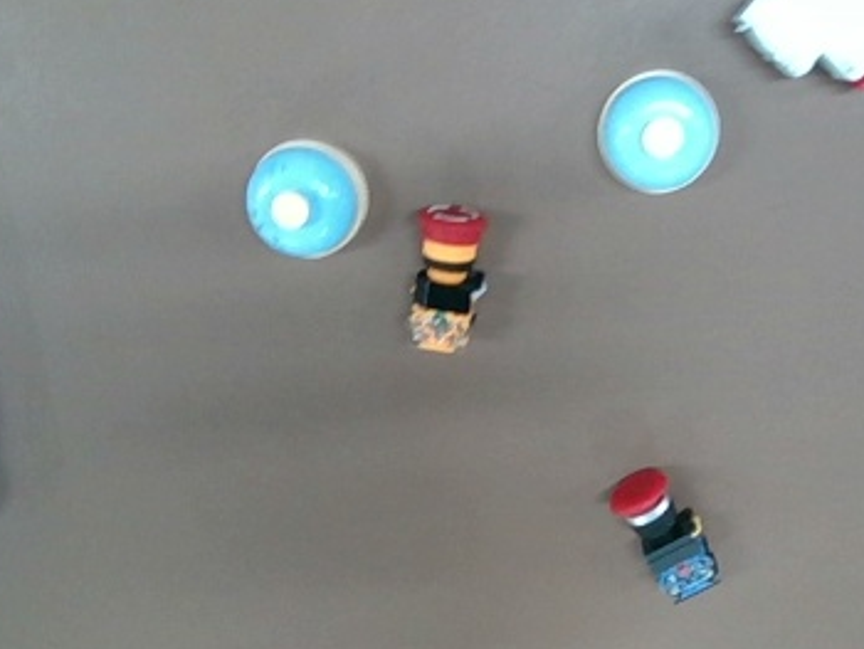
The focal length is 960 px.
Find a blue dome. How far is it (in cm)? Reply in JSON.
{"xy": [657, 119], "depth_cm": 48.0}
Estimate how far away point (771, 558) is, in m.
0.600
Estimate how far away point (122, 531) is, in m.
0.609
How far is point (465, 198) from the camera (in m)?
0.534
